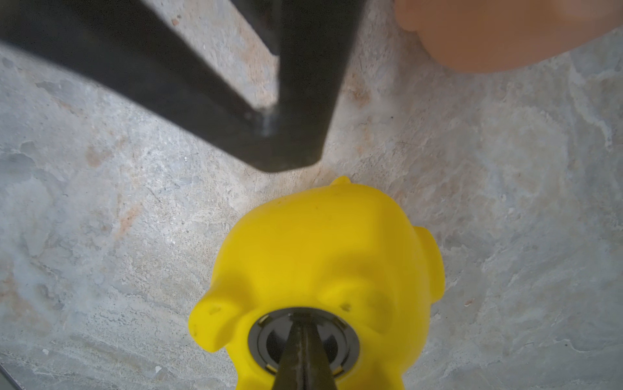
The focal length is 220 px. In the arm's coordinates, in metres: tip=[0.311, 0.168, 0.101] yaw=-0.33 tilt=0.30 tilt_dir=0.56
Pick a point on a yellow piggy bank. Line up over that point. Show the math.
Yellow piggy bank: at (327, 252)
Spot straight below the gripper: (282, 244)
Offset right in the picture ≈ 0.007 m
Offset up in the picture ≈ 0.037 m (as if seen from straight overhead; perspective puts the point's pixel below the landing spot)
Picture right, in the arm's axes = (cos(yaw), sin(yaw)) = (cos(-0.33), sin(-0.33)) = (0.946, -0.324)
Picture up, in the arm's axes = (-sin(yaw), cos(yaw)) = (0.324, 0.946)
Move = offset right × picture right + offset up × picture up = 0.007 × (0.946, -0.324) + 0.037 × (0.324, 0.946) = (0.019, 0.033) m
Target = tip + move = (0.311, 0.168) + (0.019, 0.033) = (0.330, 0.201) m
Length of the move = √(0.019² + 0.033²) = 0.038 m
Lined up already (within 0.02 m)? 0.038 ≥ 0.02, so no
